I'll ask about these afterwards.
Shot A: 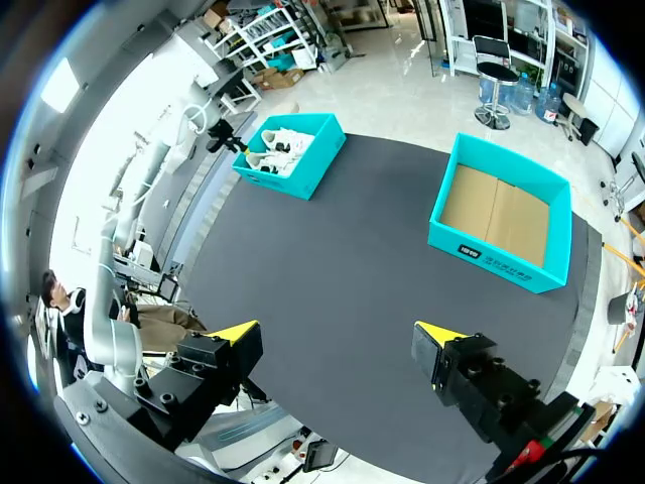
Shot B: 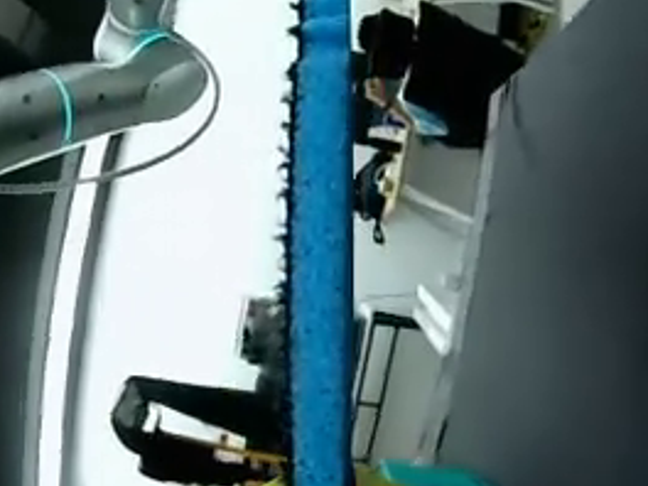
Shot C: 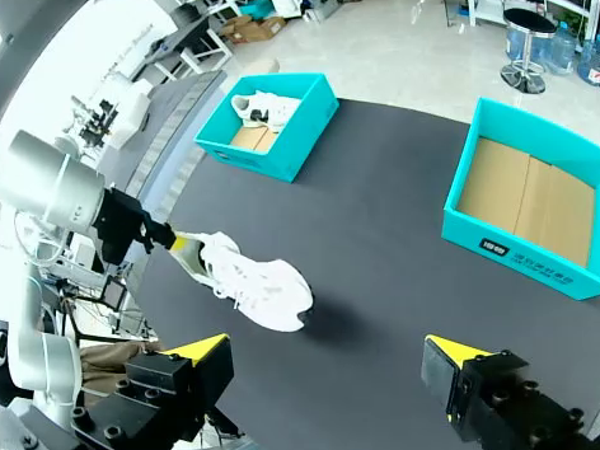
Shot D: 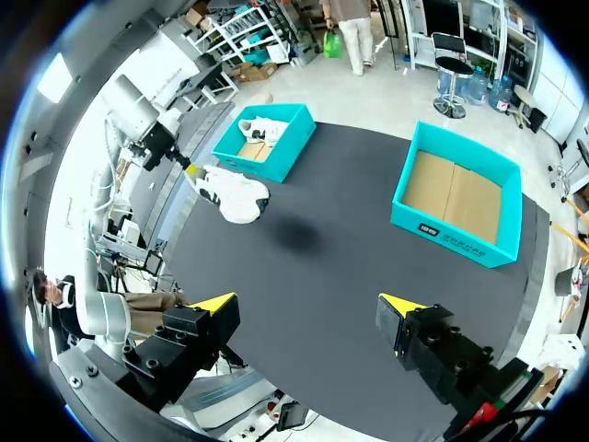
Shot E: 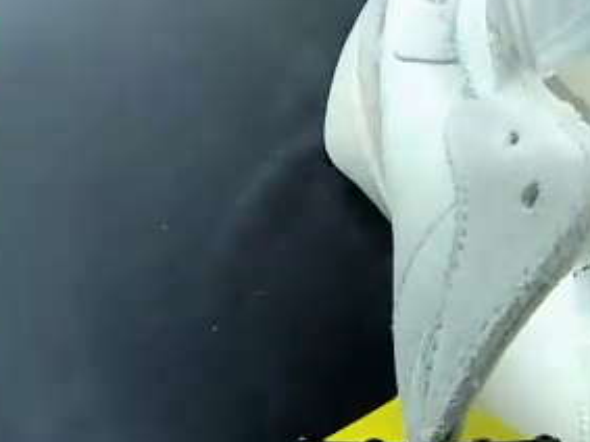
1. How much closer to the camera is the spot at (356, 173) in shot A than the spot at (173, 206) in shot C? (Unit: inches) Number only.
11.6
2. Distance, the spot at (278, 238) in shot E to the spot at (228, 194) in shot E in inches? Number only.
1.6
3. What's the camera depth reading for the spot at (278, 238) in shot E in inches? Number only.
8.8
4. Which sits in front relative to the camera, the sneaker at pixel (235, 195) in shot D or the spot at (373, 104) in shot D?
sneaker at pixel (235, 195) in shot D
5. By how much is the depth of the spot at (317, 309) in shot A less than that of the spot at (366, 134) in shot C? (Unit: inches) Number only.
3.8
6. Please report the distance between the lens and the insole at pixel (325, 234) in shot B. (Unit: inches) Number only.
2.0
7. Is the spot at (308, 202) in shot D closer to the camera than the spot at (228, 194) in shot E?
No
